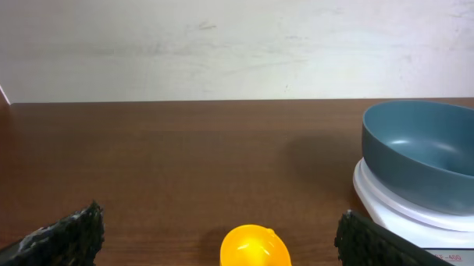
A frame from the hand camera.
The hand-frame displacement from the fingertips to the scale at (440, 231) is twenty-two centimetres right, thirteen centimetres down and twelve centimetres forward.
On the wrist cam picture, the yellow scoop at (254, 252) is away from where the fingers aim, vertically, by fifteen centimetres down.
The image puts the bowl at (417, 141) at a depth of thirty-five centimetres.
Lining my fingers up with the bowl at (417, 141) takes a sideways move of twenty-seven centimetres right.
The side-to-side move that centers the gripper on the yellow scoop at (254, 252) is three centimetres right.
